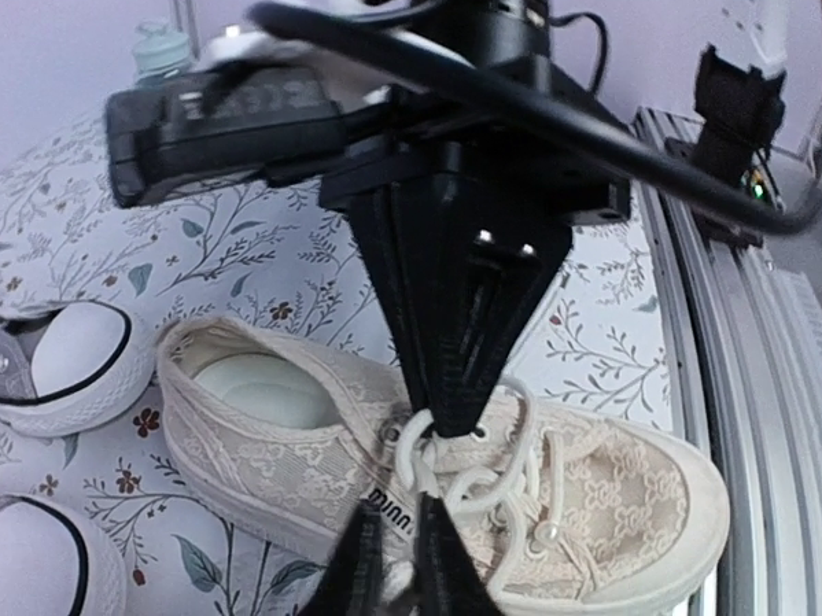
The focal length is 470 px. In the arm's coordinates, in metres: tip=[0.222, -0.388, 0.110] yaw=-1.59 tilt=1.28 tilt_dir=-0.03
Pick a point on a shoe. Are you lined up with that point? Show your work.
Shoe: pixel (585, 512)
Where the gripper would land, going straight down: (392, 593)
Offset right in the image: about 0.076 m
Offset up in the image: about 0.022 m
Image right, in the arm's axes = (cos(yaw), sin(yaw)) = (cos(-1.59), sin(-1.59)) = (-0.019, -1.000)
Image up, in the arm's axes = (-sin(yaw), cos(yaw)) = (1.000, -0.019)
Move = offset right * image right + offset up * image up = 0.076 * (-0.019, -1.000) + 0.022 * (1.000, -0.019) = (0.021, -0.076) m
Target = tip + move = (0.222, -0.388) + (0.021, -0.076) = (0.243, -0.464) m
Distance to move = sqrt(0.021^2 + (-0.076)^2) = 0.079 m
Lined up (within 0.02 m)? 0.079 >= 0.02, so no
